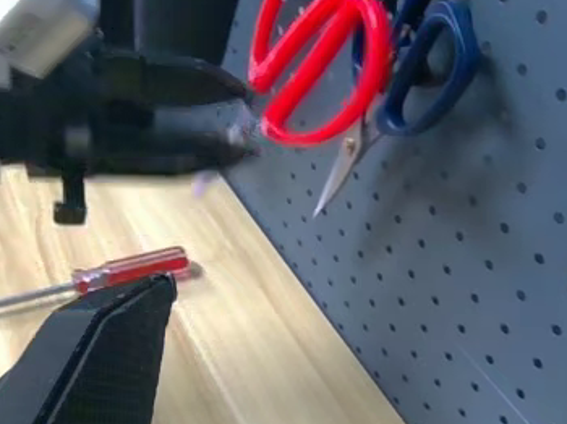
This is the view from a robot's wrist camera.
Prompt: Estimate the camera's range to the surface at column 470, row 185. I need it in centimeters. Return JSON.
Response: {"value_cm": 31.1}

Prompt: Say whether the surface at column 315, row 16 sits closer to the lens than the surface at column 470, row 274 does. Return JSON.
Response: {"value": true}

Prompt: Verify: the surface at column 480, row 329 has smaller depth from the camera than the surface at column 400, row 407. Return JSON.
Response: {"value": true}

Prompt: Distance between the surface at column 504, row 149 and the surface at column 470, row 185 please
I need it in centimeters. Return JSON.
Response: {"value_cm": 3.1}

